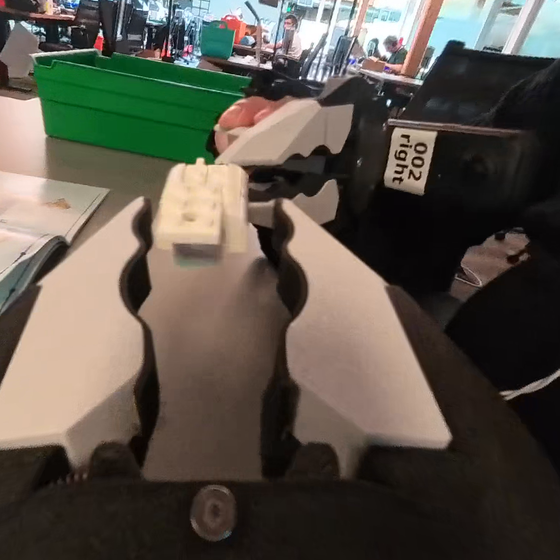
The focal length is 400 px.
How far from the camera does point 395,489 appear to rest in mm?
63

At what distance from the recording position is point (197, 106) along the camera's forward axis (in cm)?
46.8

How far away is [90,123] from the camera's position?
47.7 centimetres

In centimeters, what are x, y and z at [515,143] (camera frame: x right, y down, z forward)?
(11.7, -7.2, 21.9)

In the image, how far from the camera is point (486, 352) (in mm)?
273

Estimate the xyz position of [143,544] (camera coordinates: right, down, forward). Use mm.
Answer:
(-17, 31, 48)

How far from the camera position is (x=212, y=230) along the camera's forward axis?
114 mm

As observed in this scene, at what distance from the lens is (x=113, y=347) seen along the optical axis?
7.5 cm

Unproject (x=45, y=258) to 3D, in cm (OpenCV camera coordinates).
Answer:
(-16.4, -1.6, 25.0)

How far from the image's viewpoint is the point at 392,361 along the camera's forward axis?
0.267 feet

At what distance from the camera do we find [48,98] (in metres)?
0.453

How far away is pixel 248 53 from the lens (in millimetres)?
4363
